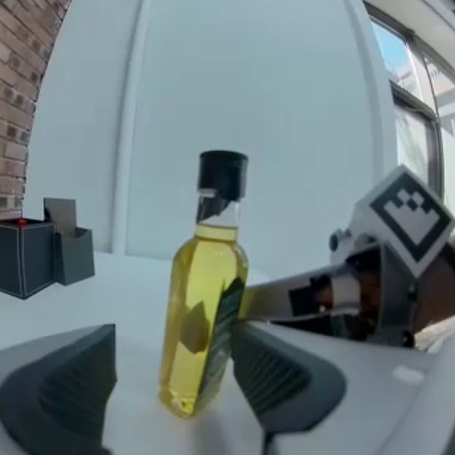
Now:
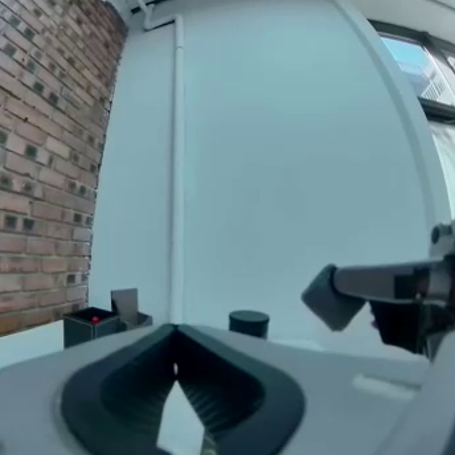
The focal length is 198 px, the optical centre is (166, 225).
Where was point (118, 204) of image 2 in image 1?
[59, 118]
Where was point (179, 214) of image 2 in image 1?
[127, 131]
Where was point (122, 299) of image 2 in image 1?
[57, 208]
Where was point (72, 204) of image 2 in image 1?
[6, 114]
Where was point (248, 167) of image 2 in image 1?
[206, 91]
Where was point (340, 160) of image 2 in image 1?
[299, 104]
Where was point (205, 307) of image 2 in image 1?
[148, 231]
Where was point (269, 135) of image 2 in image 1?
[233, 65]
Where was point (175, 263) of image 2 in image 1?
[119, 183]
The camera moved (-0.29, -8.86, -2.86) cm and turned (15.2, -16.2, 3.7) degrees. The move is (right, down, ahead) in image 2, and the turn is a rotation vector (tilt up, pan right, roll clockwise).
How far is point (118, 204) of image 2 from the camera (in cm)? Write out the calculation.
Match in image 1: (59, 118)
Lens distortion: too large to triangulate
Depth: about 78.2 cm
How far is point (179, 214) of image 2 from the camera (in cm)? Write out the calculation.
Match in image 1: (127, 131)
Lens distortion: too large to triangulate
Depth: about 66.0 cm
